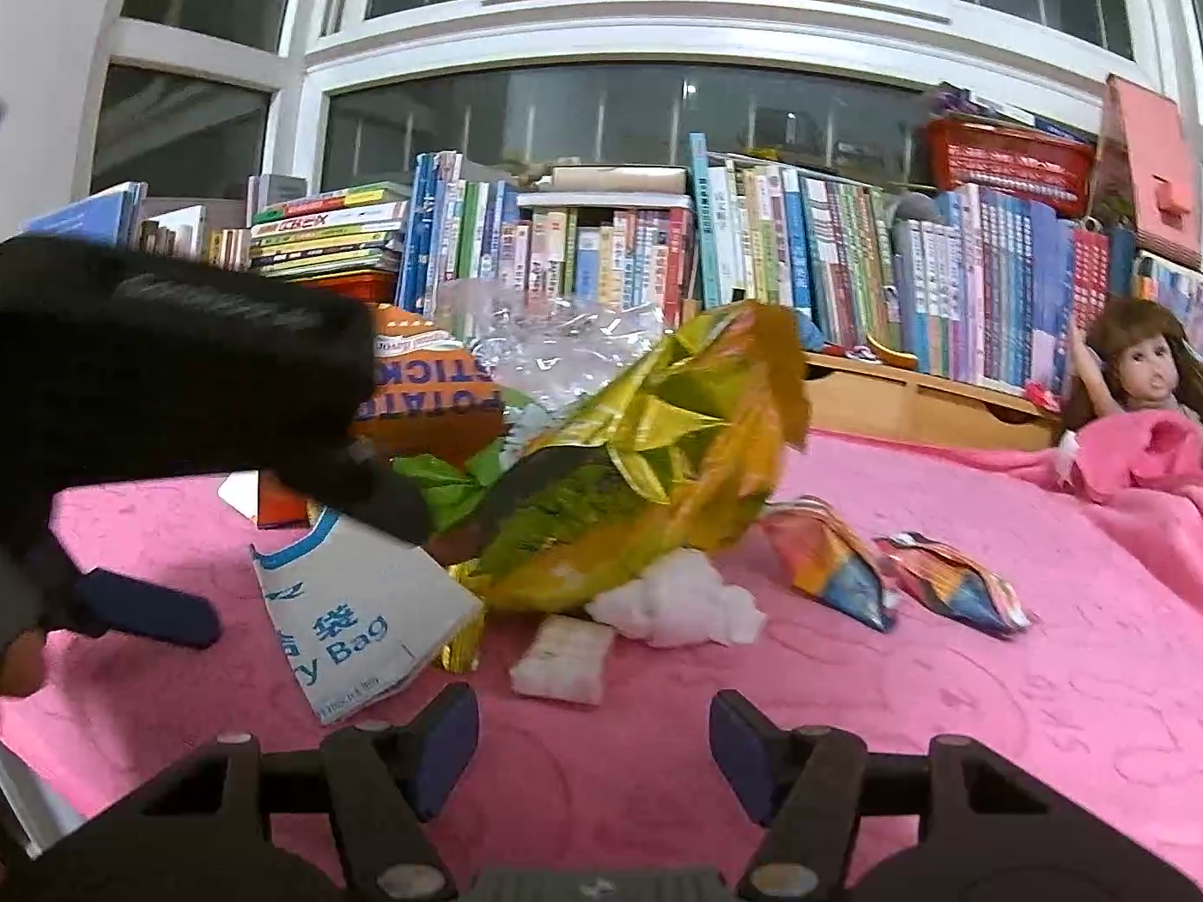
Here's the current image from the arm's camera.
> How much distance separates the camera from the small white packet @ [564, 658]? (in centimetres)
19.2 cm, roughly.
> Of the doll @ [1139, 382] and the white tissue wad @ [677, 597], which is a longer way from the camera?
It's the doll.
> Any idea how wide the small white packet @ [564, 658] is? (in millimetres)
I'd say 25 mm.
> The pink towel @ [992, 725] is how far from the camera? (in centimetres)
Roughly 18.4 cm from the viewpoint.
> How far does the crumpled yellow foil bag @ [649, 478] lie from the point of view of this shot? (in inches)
I'd say 7.4 in.
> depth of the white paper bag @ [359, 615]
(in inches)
Somewhere near 8.0 in.
